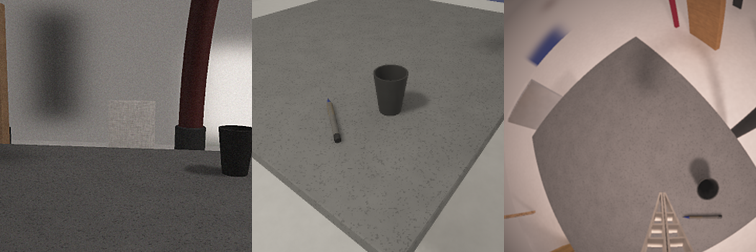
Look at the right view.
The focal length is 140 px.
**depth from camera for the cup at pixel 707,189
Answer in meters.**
0.362

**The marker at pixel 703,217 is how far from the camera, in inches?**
13.1

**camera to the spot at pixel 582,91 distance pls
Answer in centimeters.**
71.1

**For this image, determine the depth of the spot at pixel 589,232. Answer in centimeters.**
49.7

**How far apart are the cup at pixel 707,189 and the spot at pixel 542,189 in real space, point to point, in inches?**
103.2

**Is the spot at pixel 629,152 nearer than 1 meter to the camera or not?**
yes

